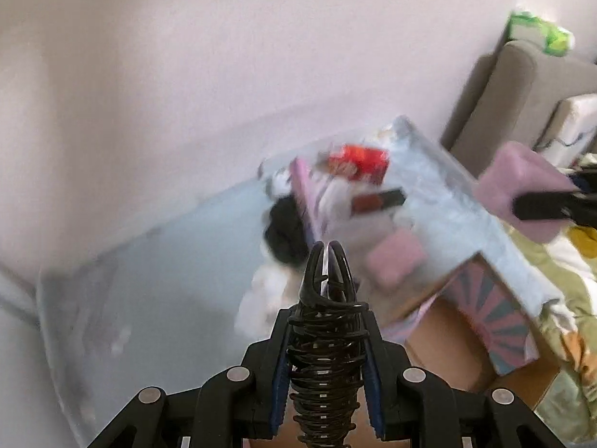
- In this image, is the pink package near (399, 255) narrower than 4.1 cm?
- no
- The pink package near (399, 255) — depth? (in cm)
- 38.7 cm, roughly.
